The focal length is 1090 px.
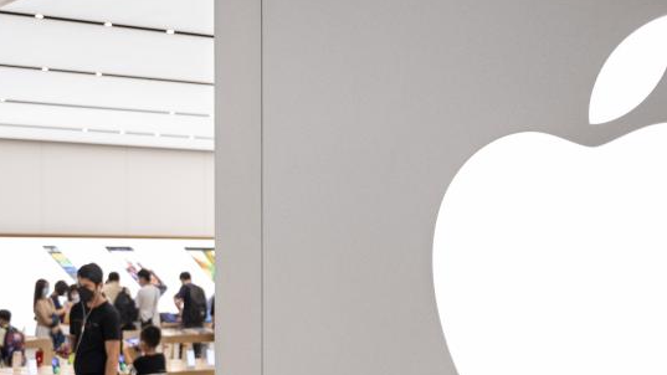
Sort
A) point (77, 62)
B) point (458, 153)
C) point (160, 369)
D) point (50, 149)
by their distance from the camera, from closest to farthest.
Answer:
1. point (458, 153)
2. point (160, 369)
3. point (77, 62)
4. point (50, 149)

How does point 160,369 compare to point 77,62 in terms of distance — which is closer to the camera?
point 160,369

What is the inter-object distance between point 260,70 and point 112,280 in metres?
10.7

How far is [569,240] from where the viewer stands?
2.77 meters

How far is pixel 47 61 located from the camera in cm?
1017

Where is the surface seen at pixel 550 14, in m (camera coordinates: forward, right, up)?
(2.80, 0.56, 0.44)

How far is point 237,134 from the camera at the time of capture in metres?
4.03

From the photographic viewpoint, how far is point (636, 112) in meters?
2.60

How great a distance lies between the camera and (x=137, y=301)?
14.5 meters

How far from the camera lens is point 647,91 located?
8.43 ft

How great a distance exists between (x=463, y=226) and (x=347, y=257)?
1.81 ft

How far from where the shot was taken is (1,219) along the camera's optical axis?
55.8 feet

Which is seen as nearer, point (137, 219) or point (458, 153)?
point (458, 153)

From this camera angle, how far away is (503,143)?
9.62 feet

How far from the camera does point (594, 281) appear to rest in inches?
106

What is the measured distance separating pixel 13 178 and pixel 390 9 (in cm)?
1474

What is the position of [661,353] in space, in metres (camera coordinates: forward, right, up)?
(2.52, 0.76, -0.38)

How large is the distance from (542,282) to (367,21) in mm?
1072

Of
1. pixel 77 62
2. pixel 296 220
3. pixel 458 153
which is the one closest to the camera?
pixel 458 153

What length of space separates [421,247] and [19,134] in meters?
14.2

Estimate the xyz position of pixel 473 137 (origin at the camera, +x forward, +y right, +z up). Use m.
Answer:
(3.03, 0.39, 0.14)

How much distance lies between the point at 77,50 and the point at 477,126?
283 inches

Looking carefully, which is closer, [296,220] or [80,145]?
[296,220]
